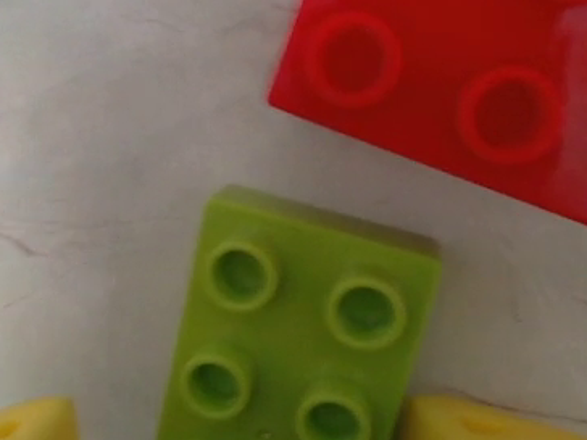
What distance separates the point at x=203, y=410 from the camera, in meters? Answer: The depth is 0.086 m.
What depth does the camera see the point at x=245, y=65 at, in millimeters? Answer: About 87 mm from the camera.
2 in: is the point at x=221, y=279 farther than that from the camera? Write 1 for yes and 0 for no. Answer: 1
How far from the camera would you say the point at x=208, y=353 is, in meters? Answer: 0.086 m or so.
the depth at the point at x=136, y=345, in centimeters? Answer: It's about 10.0 cm away.
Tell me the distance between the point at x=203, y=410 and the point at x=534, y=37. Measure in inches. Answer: I get 2.4 in.
